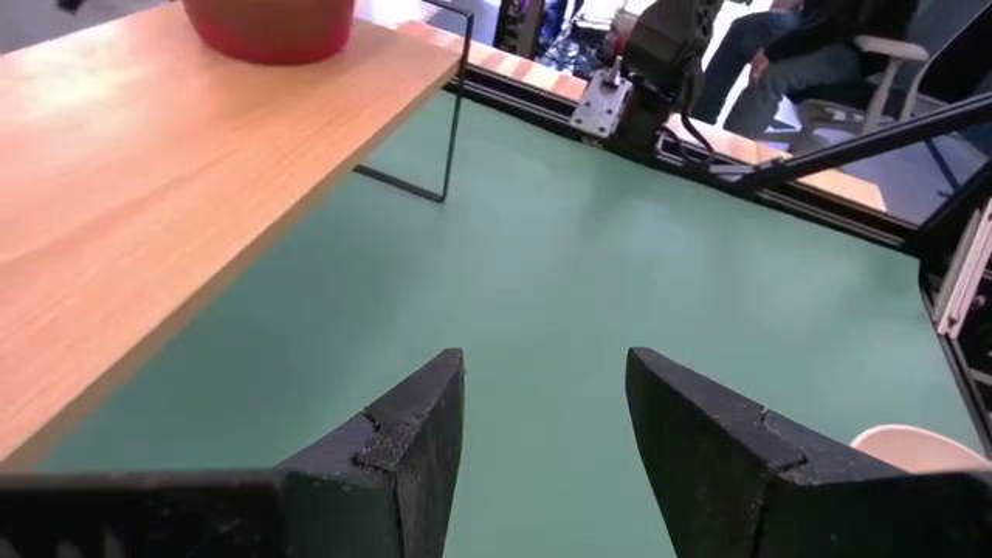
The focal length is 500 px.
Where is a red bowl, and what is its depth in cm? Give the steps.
Pixel: (267, 31)
Edge pixels: (197, 32), (349, 32)
Size in the image = 349 − 197 = 152 px
True size ≈ 9.3 cm
Depth = focal length × true size ÷ size in the image = 500 × 9.3 ÷ 152 = 30.6 cm
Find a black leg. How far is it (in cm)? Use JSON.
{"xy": [388, 177], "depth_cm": 52.0}
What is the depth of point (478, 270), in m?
0.453
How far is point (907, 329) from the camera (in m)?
0.514
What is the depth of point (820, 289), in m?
0.533
